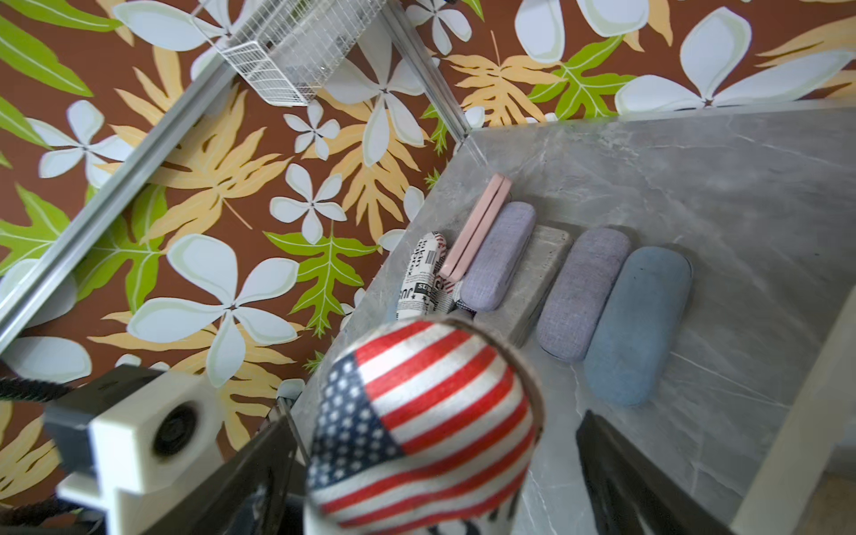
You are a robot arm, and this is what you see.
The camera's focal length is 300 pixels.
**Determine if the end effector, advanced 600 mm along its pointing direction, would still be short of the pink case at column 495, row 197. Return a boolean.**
false

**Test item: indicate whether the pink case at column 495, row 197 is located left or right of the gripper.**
It's right for the pink case at column 495, row 197.

